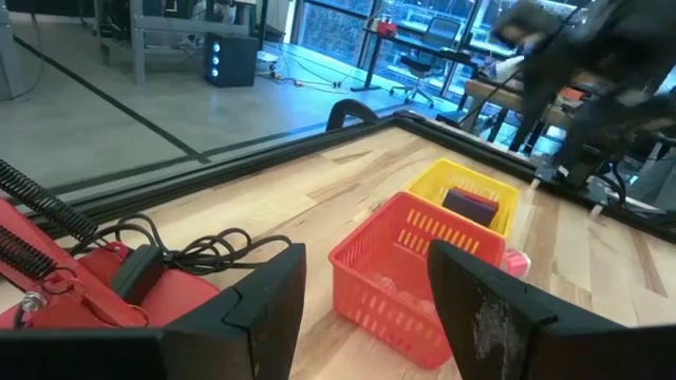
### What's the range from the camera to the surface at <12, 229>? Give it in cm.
13.9

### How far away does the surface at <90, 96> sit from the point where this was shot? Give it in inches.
107.0

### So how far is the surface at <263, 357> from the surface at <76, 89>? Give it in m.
3.599

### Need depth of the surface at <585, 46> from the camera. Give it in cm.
27.8

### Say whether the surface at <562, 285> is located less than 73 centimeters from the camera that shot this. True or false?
true

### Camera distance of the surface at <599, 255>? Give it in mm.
470

